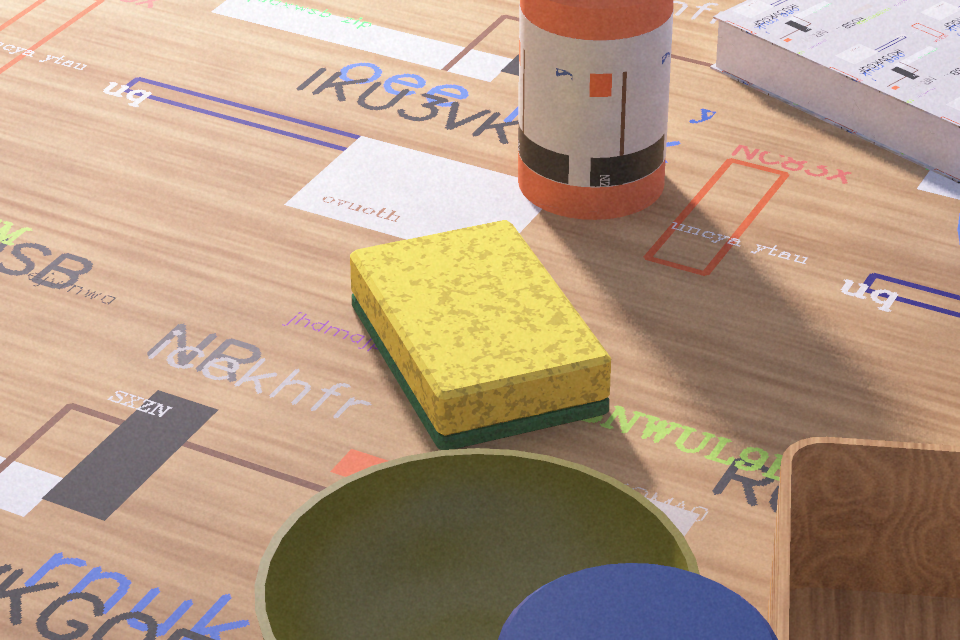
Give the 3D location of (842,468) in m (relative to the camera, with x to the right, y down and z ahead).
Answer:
(0.111, 0.045, 0.735)

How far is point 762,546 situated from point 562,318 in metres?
0.12

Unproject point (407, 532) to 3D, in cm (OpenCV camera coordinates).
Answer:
(-2.3, 6.7, 76.1)

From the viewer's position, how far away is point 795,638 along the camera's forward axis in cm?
74.3

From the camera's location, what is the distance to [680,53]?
106.6cm

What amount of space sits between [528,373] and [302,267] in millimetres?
137

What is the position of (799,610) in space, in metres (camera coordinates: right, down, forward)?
(0.100, 0.091, 0.754)

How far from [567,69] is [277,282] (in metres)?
0.14

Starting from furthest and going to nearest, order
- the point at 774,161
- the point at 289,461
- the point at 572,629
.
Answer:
the point at 774,161 → the point at 289,461 → the point at 572,629

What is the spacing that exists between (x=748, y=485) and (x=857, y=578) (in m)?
0.07

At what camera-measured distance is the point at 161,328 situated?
2.913ft

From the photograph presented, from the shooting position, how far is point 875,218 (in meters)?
0.95

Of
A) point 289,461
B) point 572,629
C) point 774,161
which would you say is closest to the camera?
point 572,629

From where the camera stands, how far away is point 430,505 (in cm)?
76.4

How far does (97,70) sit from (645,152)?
0.857 ft

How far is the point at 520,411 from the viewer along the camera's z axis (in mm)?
828

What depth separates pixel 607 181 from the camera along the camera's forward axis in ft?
3.09

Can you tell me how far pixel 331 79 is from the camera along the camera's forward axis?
3.432 ft

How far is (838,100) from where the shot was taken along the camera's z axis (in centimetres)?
100.7

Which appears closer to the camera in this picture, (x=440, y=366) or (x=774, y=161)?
(x=440, y=366)

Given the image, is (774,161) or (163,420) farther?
(774,161)

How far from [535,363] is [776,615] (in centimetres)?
17.7
